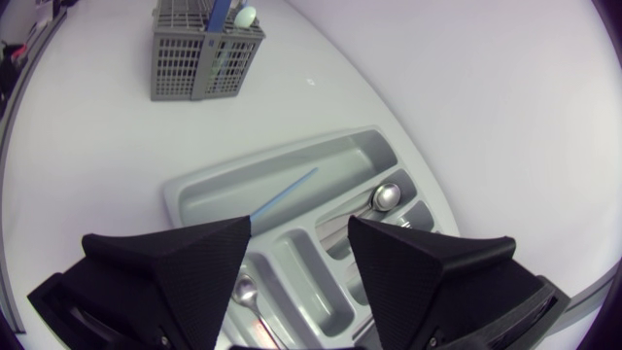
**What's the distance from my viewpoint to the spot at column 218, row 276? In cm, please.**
Around 7.5 centimeters.

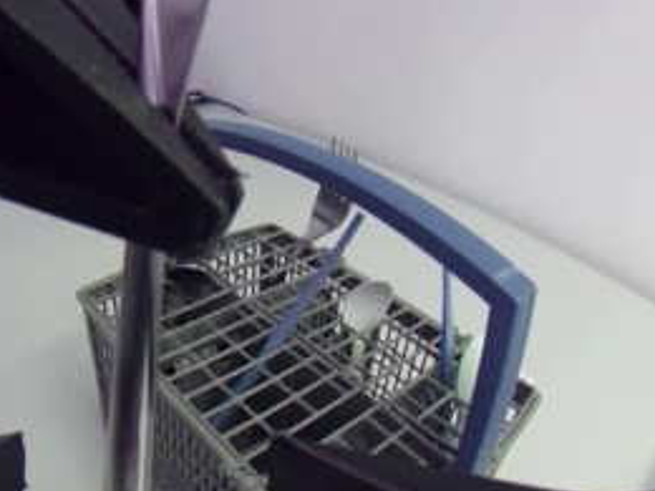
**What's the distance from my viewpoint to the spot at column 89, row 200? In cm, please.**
Around 8.5 centimeters.

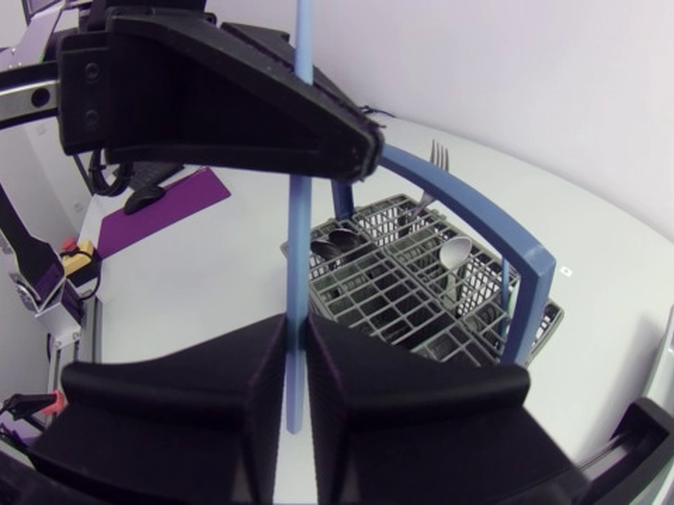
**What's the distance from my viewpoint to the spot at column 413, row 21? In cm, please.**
Around 64.7 centimeters.

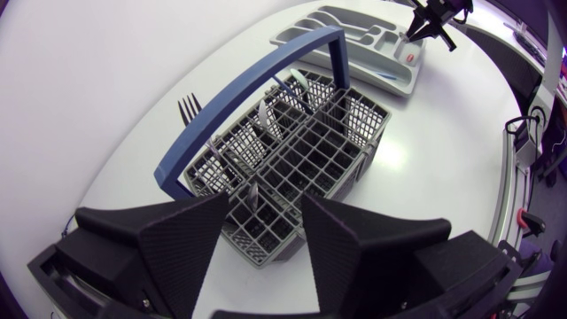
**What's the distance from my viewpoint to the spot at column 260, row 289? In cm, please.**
Around 23.7 centimeters.

